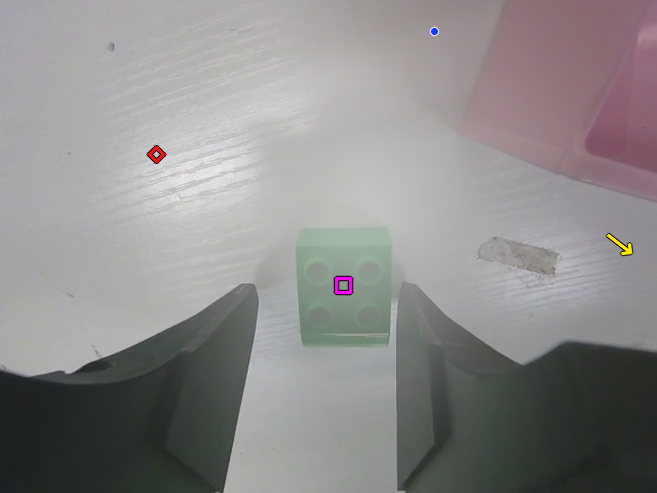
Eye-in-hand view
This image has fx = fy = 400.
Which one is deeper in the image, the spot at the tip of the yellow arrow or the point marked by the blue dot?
The spot at the tip of the yellow arrow is further away.
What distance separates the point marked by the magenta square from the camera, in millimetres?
Estimated at 138 mm.
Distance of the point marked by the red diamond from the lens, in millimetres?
About 139 mm.
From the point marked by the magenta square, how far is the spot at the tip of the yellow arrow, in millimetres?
Around 105 mm.
